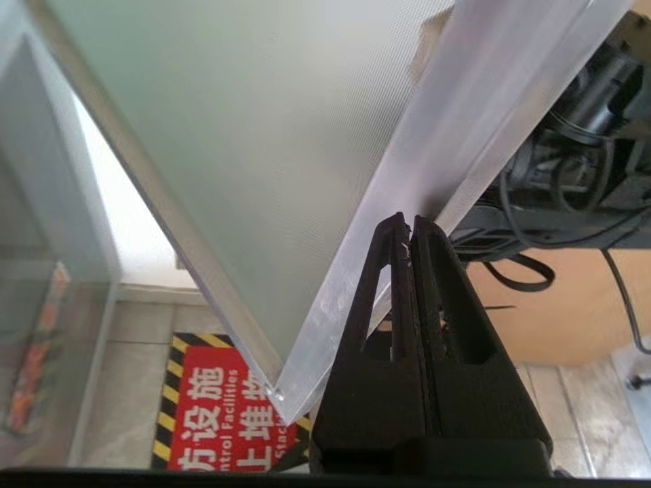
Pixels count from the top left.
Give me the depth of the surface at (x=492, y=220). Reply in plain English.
I'd say 31.6 cm.

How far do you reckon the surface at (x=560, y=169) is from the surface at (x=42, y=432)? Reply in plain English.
Roughly 89.3 cm in a straight line.

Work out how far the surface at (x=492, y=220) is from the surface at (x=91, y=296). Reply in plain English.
Best guess: 95.5 cm.

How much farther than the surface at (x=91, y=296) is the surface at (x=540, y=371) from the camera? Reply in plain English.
The surface at (x=540, y=371) sits 57.7 cm further back.

